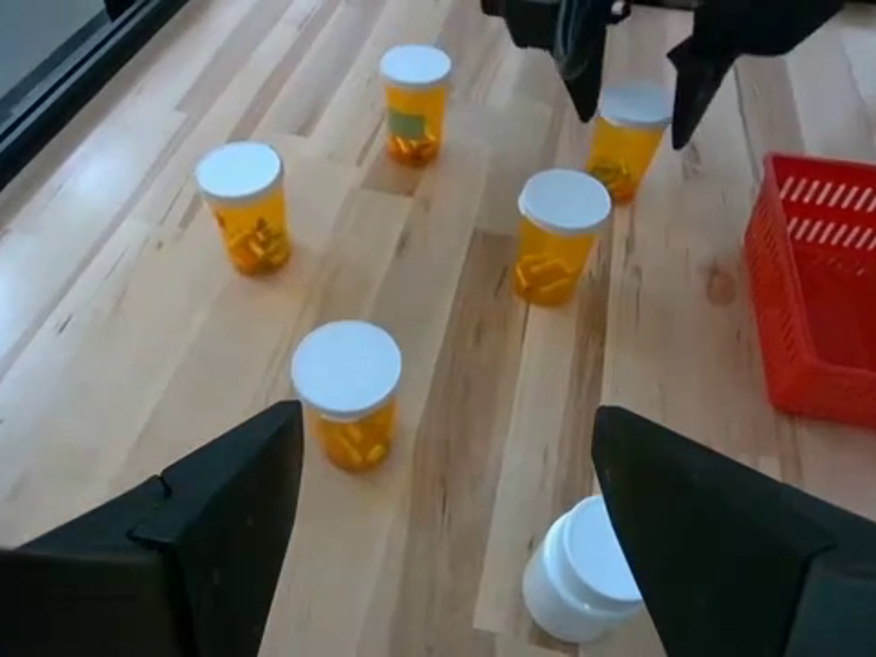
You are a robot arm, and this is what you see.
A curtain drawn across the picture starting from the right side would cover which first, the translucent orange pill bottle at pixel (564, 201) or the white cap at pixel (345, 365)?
the translucent orange pill bottle
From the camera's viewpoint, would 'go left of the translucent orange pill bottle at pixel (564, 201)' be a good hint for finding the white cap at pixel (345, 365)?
yes
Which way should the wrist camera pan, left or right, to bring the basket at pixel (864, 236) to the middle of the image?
right
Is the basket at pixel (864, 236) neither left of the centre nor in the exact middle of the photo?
yes
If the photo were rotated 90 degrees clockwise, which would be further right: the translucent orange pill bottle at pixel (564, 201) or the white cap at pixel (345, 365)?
the translucent orange pill bottle
